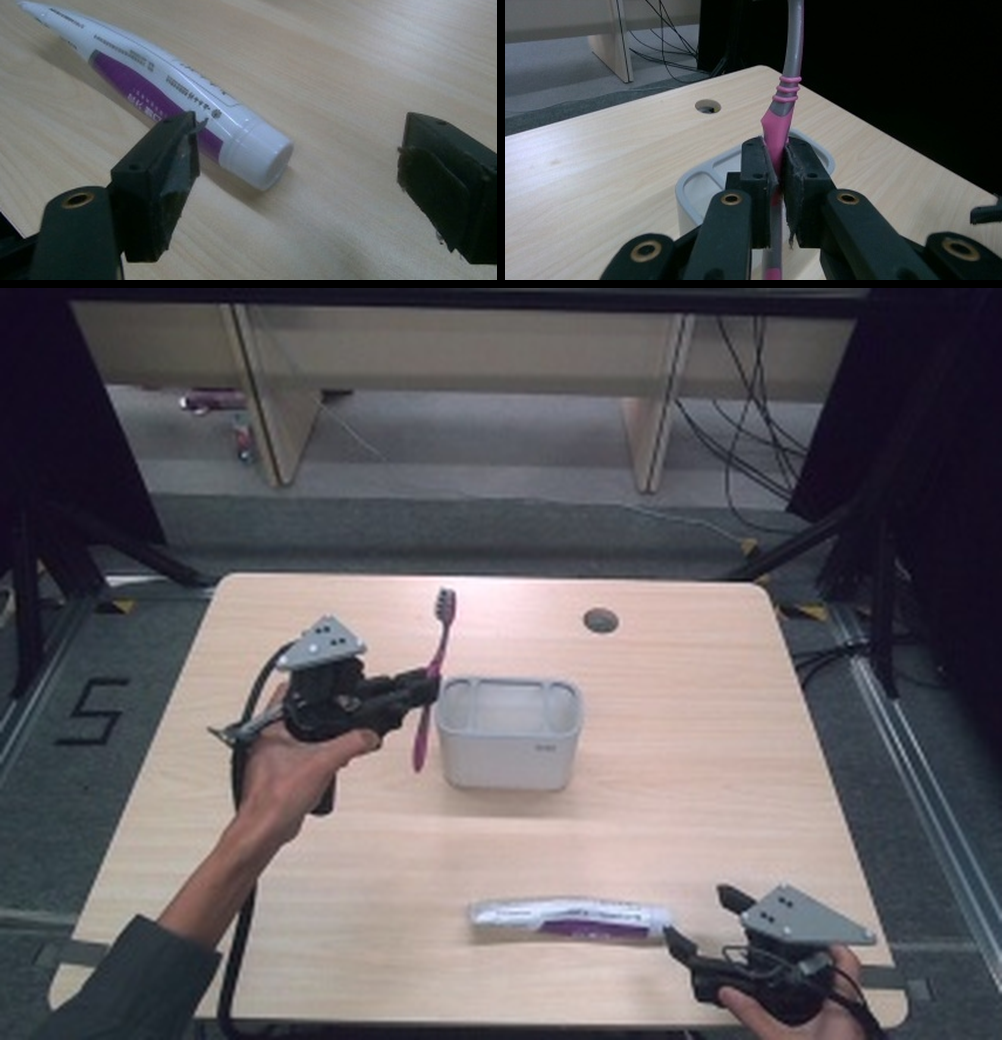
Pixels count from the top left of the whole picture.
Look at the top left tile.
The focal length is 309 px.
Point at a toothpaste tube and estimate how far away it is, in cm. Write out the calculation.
Position in the image: (162, 91)
Edge pixels: (137, 107), (173, 55)
Span in the image = √((173 − 137)² + (107 − 55)²) = 63 px
Real span ≈ 3.5 cm
Depth = focal length × real span ÷ span in the image = 309 × 3.5 ÷ 63 = 17.2 cm
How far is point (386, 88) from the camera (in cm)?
19.0
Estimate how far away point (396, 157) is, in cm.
16.1
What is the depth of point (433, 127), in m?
0.084
